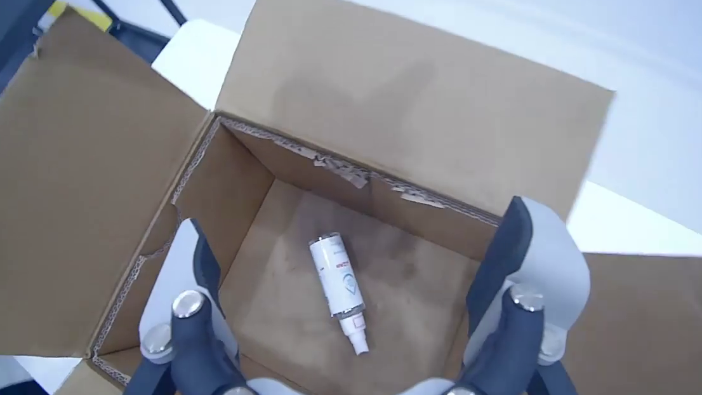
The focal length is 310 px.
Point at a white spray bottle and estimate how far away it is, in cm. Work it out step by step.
Position in the image: (339, 284)
Edge pixels: (323, 235), (361, 353)
Span in pixels = √((361 - 323)² + (353 - 235)²) = 124 px
Actual span ≈ 13.5 cm
Distance = focal length × actual span / span in pixels = 310 × 13.5 / 124 = 33.8 cm
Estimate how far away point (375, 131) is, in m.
0.247
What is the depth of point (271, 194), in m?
0.403
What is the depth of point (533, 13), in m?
1.235
